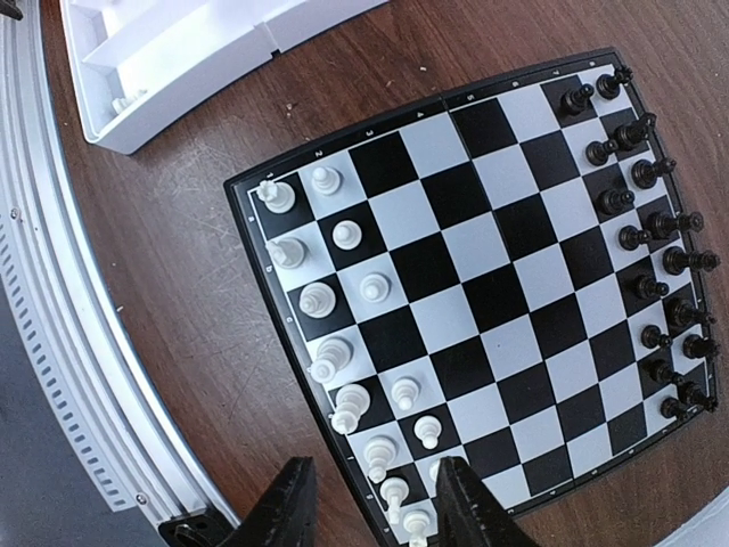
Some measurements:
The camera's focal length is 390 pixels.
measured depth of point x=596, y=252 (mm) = 208
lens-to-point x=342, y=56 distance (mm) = 229
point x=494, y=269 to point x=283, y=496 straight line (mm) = 173
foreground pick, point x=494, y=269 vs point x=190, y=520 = point x=494, y=269
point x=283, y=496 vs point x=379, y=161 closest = point x=283, y=496
